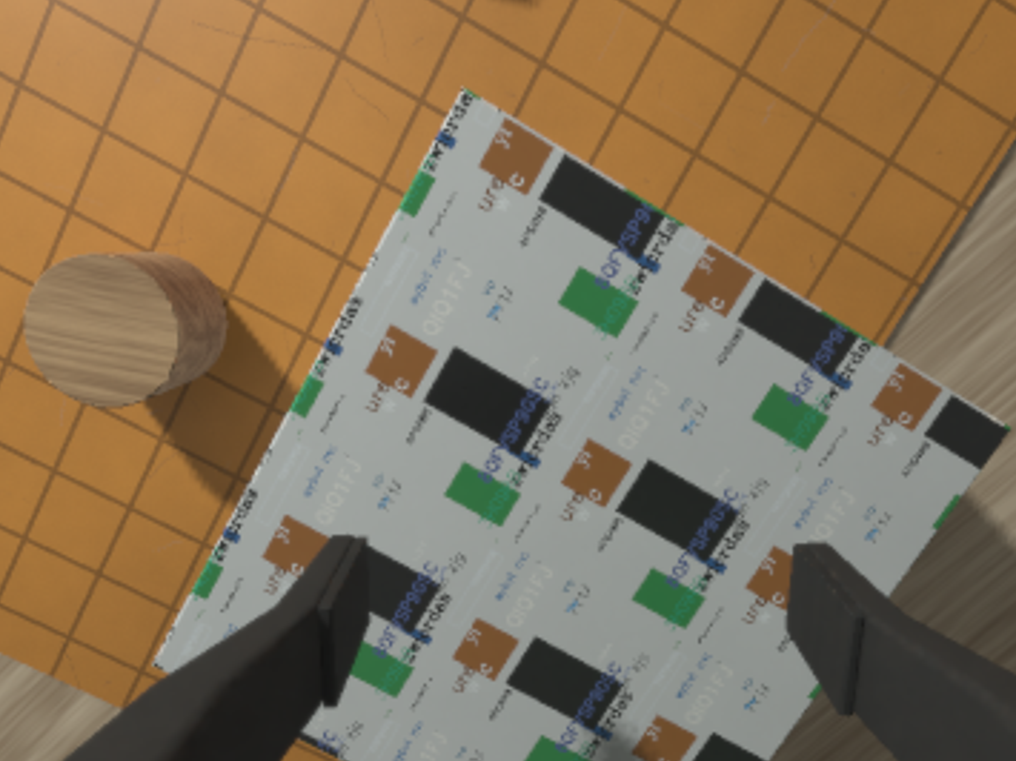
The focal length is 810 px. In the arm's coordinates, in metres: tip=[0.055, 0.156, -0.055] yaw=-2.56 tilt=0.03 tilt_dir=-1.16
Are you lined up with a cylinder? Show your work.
Cylinder: pixel (124, 324)
Spot straight below the gripper: (566, 506)
Gap right in the picture ≈ -0.125 m
Gap up in the picture ≈ 0.033 m
Picture right, in the arm's axes = (cos(yaw), sin(yaw)) = (cos(-2.56), sin(-2.56)) = (-0.836, -0.549)
Picture up, in the arm's axes = (-sin(yaw), cos(yaw)) = (0.549, -0.836)
Move = gap right · picture right + gap up · picture up = -0.125 · (-0.836, -0.549) + 0.033 · (0.549, -0.836) = (0.123, 0.041) m
Target = tip + move = (0.055, 0.156) + (0.123, 0.041) = (0.178, 0.197) m
Distance to move = √(0.123² + 0.041²) = 0.130 m
Lined up (within 0.02 m)? 0.130 ≥ 0.02, so no
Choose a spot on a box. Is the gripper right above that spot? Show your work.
Box: pixel (579, 487)
Spot straight below the gripper: (566, 506)
Gap right in the picture ≈ 0.003 m
Gap up in the picture ≈ 0.005 m
Picture right, in the arm's axes = (cos(yaw), sin(yaw)) = (cos(-2.56), sin(-2.56)) = (-0.836, -0.549)
Picture up, in the arm's axes = (-sin(yaw), cos(yaw)) = (0.549, -0.836)
Move = gap right · picture right + gap up · picture up = 0.003 · (-0.836, -0.549) + 0.005 · (0.549, -0.836) = (0.000, -0.006) m
Target = tip + move = (0.055, 0.156) + (0.000, -0.006) = (0.055, 0.150) m
Distance to move = √(0.000² + (-0.006)²) = 0.006 m
Lined up (within 0.02 m)? 0.006 < 0.02, so yes
